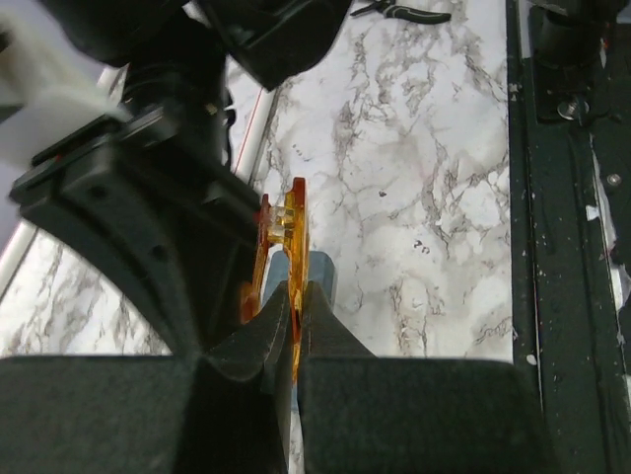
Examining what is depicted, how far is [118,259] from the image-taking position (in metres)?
0.160

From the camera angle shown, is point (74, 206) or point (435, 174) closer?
point (74, 206)

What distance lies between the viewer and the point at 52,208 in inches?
5.66

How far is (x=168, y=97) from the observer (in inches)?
7.30

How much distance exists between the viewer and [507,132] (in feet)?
1.486

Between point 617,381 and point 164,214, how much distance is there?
1.220 ft

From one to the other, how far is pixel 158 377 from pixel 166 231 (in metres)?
0.129

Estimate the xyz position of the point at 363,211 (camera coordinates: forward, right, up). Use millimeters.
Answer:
(462, 53, 36)

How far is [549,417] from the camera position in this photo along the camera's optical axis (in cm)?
32.2

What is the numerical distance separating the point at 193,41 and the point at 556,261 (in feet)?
1.198

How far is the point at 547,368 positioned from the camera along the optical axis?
337 millimetres

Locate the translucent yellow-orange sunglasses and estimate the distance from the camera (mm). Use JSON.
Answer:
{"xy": [295, 213], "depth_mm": 120}

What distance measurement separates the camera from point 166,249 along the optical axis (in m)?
0.155

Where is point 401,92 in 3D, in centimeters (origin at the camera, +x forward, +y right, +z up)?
(52.9, 11.4, 20.5)

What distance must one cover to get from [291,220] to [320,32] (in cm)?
14.0

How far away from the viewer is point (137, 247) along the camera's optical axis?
6.10 inches

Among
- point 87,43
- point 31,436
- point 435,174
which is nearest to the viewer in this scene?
point 31,436

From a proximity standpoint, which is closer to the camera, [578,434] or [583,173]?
[578,434]
